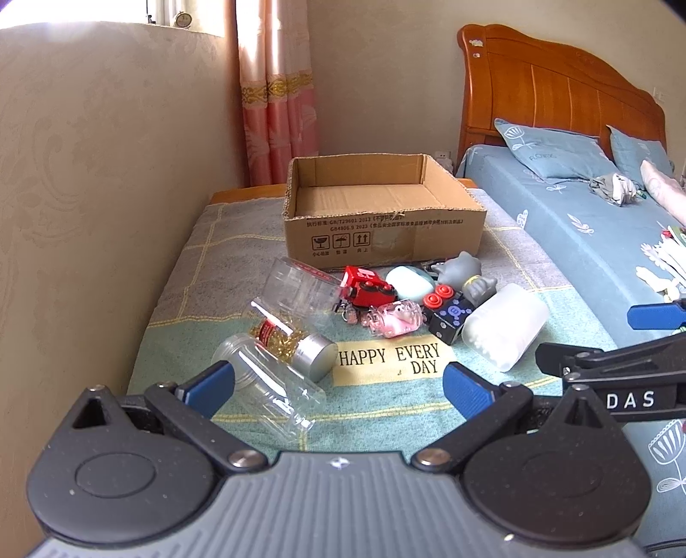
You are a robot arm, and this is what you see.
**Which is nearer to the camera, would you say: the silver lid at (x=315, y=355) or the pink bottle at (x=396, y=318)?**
The silver lid.

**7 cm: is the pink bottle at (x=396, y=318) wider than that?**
Nope.

